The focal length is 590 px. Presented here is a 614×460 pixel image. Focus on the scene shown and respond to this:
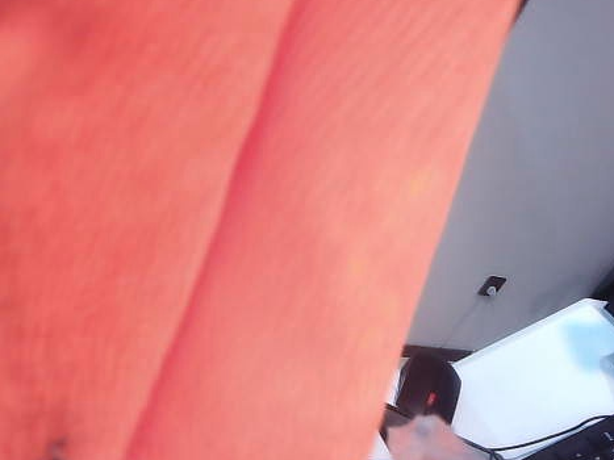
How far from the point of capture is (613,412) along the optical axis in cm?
61.1

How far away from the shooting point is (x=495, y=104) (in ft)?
4.45

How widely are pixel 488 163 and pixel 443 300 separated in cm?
50.7

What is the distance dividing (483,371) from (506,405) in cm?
4.6

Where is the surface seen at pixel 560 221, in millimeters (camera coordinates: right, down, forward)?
(735, -24, 1752)

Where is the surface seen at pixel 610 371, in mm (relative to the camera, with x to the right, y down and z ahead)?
(331, 155, 658)

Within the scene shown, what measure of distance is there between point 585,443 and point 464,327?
142.0cm

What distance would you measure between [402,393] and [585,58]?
1085mm

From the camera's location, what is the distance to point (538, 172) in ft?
5.13

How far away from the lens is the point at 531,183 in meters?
1.58

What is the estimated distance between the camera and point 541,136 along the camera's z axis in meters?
1.48

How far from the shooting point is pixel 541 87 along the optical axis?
137.3 cm

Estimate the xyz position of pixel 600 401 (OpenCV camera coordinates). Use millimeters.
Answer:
(302, 177, 621)

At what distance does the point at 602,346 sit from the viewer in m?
0.67

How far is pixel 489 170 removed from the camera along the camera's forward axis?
1.50 meters

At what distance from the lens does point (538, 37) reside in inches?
50.13

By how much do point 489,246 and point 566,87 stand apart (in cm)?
49.9

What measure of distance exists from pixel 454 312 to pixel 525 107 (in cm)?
73.0
